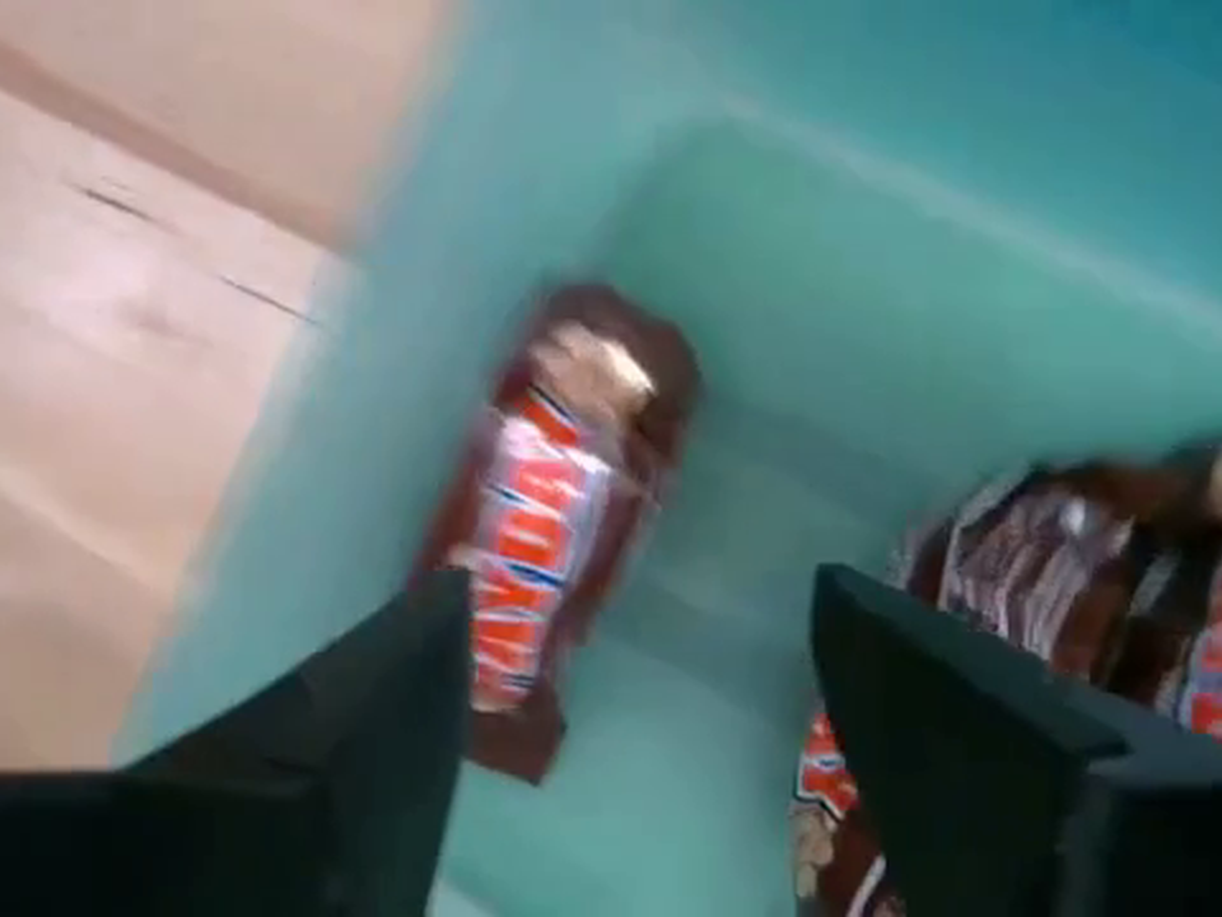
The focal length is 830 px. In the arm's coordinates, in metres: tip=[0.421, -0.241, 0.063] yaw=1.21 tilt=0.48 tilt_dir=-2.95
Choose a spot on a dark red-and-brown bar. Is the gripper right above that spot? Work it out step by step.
Dark red-and-brown bar: pixel (548, 523)
Where the gripper would land: (709, 565)
Offset right in the picture ≈ -0.024 m
Offset up in the picture ≈ 0.009 m
Picture right, in the arm's axes = (cos(yaw), sin(yaw)) = (cos(1.21), sin(1.21)) = (0.353, 0.936)
Picture up, in the arm's axes = (-sin(yaw), cos(yaw)) = (-0.936, 0.353)
Move = offset right × picture right + offset up × picture up = -0.024 × (0.353, 0.936) + 0.009 × (-0.936, 0.353) = (-0.017, -0.019) m
Target = tip + move = (0.421, -0.241) + (-0.017, -0.019) = (0.404, -0.260) m
Distance to move = √((-0.017)² + (-0.019)²) = 0.025 m
Lined up (within 0.02 m)? 0.025 ≥ 0.02, so no
